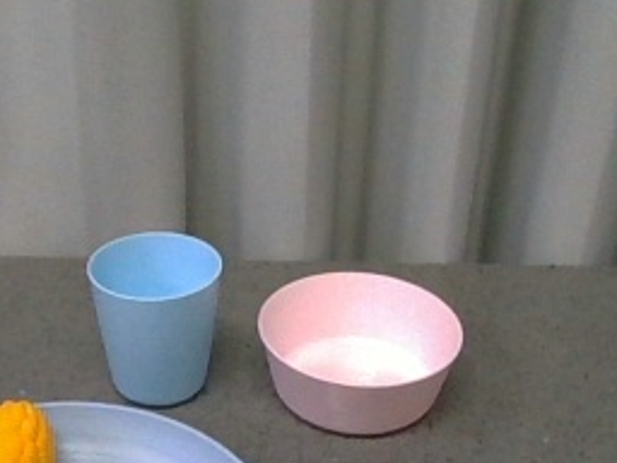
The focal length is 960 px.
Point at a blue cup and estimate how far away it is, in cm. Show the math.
Pixel: (155, 276)
Edges: (97, 319), (213, 319)
Apparent span = 213 - 97 = 116 px
Physical span ~ 6.5 cm
Depth = focal length * physical span / apparent span = 960 * 6.5 / 116 = 53.8 cm
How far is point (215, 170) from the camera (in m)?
0.722
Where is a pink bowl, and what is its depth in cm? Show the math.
Pixel: (365, 346)
Edges: (268, 353), (459, 353)
Apparent span = 459 - 268 = 191 px
Physical span ~ 11.3 cm
Depth = focal length * physical span / apparent span = 960 * 11.3 / 191 = 56.8 cm
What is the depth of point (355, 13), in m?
0.664
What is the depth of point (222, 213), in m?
0.737
